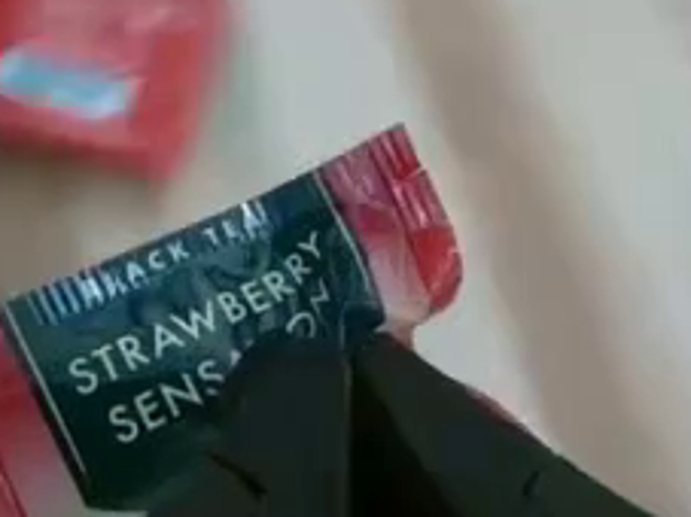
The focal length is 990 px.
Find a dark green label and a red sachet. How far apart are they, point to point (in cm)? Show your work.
Dark green label: pixel (135, 329), depth ≈ 10.9 cm
Red sachet: pixel (68, 56), depth ≈ 23.5 cm
Difference in the image plane ≈ 5.7 cm
Depth difference = 23.5 - 10.9 = 12.6 cm
Straight-line distance = √(difference in the image plane² + depth difference²) = √(5.7² + 12.6²) = 13.8 cm
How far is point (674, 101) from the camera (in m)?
0.283
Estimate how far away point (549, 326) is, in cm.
23.3
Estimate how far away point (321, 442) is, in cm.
7.8
